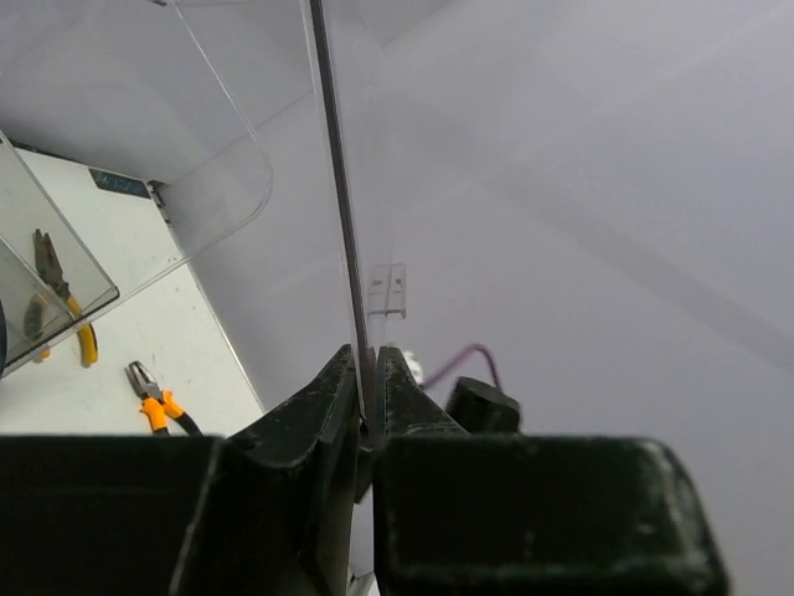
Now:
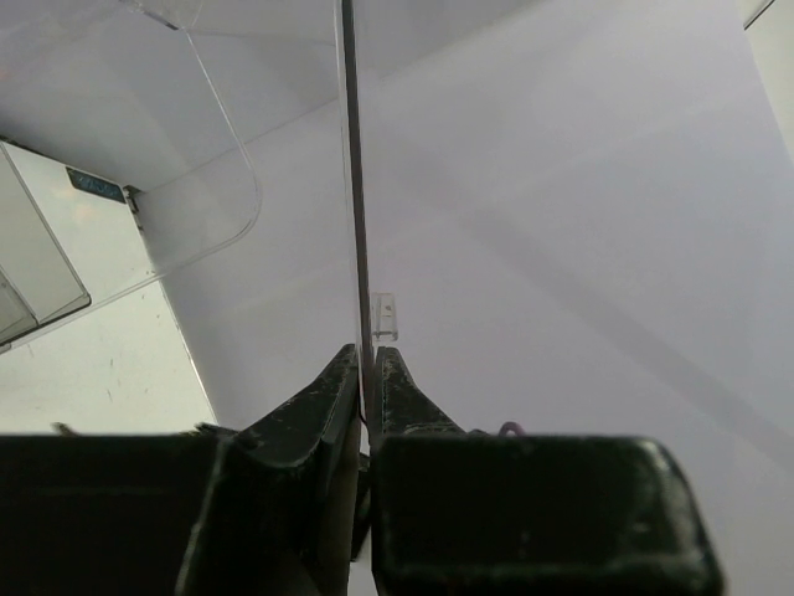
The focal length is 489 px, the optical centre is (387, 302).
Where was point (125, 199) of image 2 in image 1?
[150, 194]
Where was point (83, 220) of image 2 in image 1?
[107, 217]
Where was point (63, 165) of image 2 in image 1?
[86, 167]
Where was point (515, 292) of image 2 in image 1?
[548, 247]
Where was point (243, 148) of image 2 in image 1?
[256, 127]
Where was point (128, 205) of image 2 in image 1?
[153, 199]
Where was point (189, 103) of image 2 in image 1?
[196, 87]
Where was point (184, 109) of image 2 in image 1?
[192, 94]
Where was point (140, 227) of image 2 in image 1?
[167, 220]
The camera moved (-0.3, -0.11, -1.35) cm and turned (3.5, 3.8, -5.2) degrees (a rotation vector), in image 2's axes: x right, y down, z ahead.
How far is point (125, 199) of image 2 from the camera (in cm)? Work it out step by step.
Same point in image 1: (150, 194)
Lens distortion: small
Without the rotation = (150, 194) rotated by (-3.5, -3.8, 5.2) degrees = (122, 199)
Shift in x = 122 - 125 = -3 px, too small to triangulate
Depth ≈ 78.5 cm
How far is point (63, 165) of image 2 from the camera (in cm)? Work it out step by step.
Same point in image 1: (86, 167)
Lens distortion: small
Without the rotation = (86, 167) rotated by (-3.5, -3.8, 5.2) degrees = (58, 165)
Shift in x = 58 - 63 = -5 px, too small to triangulate
Depth ≈ 66.4 cm
